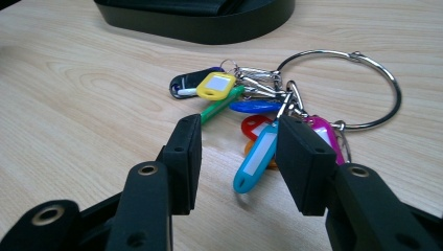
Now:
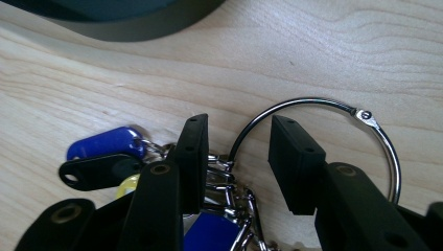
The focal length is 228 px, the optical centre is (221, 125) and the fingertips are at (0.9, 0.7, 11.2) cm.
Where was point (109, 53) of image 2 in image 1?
[212, 48]
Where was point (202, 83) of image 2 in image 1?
[260, 54]
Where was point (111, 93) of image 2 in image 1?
[209, 60]
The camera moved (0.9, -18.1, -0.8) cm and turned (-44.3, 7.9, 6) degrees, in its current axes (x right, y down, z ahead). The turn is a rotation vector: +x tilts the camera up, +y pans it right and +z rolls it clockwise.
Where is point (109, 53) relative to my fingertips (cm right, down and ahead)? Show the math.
Same point in image 1: (212, 48)
Lens distortion: small
Without the rotation = (212, 48) rotated by (44.3, -7.9, -6) degrees = (116, -325)
Shift in y = -325 - 53 = -378 px
Pixels from centre = -325 - 125 = -450 px
Depth = (focal length · move down - pixels from centre · move ahead) / shift = (228 · (-18.1) - (-450) · (-0.8)) / (-378) = (-4126.8 - 360) / (-378) = -4486.8 / (-378) = 11.9 cm
Right of the camera = (x - centre x) · depth / focal length = (109 - 221) · 11.9 / 228 = -5.8 cm
Down from the camera = (y - centre y) · depth / focal length = (53 - 125) · 11.9 / 228 = -3.8 cm
From the fingertips = (right, down, depth) - fingertips = (-5.8, -3.8, 11.9) - (0.9, 0.7, 11.2) = (-6.7, -4.5, 0.7) cm
Would the fingertips close on that exact spot? no
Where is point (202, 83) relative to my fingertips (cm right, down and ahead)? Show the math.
Same point in image 1: (260, 54)
Lens distortion: small
Without the rotation = (260, 54) rotated by (44.3, -7.9, -6) degrees = (218, -298)
Shift in y = -298 - 83 = -381 px
Pixels from centre = -298 - 125 = -423 px
Depth = (focal length · move down - pixels from centre · move ahead) / shift = (228 · (-18.1) - (-423) · (-0.8)) / (-381) = (-4126.8 - 338.4) / (-381) = -4465.2 / (-381) = 11.7 cm
Right of the camera = (x - centre x) · depth / focal length = (202 - 221) · 11.7 / 228 = -1.0 cm
Down from the camera = (y - centre y) · depth / focal length = (83 - 125) · 11.7 / 228 = -2.2 cm
From the fingertips = (right, down, depth) - fingertips = (-1.0, -2.2, 11.7) - (0.9, 0.7, 11.2) = (-1.9, -2.9, 0.5) cm
Would the fingertips close on that exact spot? no
